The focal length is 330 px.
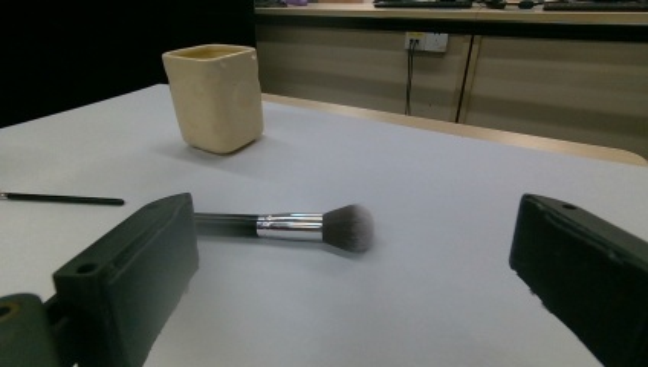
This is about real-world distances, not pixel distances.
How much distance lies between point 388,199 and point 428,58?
1263 mm

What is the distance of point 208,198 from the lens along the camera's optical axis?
1.020ft

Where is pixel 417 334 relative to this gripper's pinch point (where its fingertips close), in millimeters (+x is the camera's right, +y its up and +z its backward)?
(45, -79, -74)

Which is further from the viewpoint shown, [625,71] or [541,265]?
[625,71]

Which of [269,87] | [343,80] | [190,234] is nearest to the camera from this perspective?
[190,234]

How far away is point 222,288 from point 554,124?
58.77 inches

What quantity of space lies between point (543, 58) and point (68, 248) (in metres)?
1.49

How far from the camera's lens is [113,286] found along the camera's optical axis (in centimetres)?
5.7

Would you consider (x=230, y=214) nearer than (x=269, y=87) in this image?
Yes

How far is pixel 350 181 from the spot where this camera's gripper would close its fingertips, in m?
0.22

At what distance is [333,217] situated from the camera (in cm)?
24.6

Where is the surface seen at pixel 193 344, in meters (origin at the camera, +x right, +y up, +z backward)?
(-0.073, -0.090, -0.184)

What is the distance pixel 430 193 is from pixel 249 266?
17.6 cm

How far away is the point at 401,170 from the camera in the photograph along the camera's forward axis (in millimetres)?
349

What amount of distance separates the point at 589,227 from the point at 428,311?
148mm

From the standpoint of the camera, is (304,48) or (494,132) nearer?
(494,132)

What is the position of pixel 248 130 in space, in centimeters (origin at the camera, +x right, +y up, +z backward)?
(-9.0, 6.2, -39.6)

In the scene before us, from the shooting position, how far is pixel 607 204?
0.946 feet

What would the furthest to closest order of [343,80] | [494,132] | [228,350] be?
[343,80] → [494,132] → [228,350]

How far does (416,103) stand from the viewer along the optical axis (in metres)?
1.49

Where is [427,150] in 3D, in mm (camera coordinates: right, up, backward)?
(121, 38, -388)

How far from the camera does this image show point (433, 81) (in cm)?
141.8

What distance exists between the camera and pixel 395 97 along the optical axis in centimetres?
151.4

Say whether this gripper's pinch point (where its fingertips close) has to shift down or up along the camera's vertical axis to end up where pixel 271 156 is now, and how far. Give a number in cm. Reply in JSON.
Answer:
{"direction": "up", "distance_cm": 3.7}

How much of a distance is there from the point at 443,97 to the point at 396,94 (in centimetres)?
20.5

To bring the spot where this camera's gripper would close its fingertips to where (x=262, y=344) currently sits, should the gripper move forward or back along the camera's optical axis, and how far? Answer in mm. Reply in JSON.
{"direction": "forward", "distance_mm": 71}

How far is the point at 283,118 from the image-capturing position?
19.21 inches
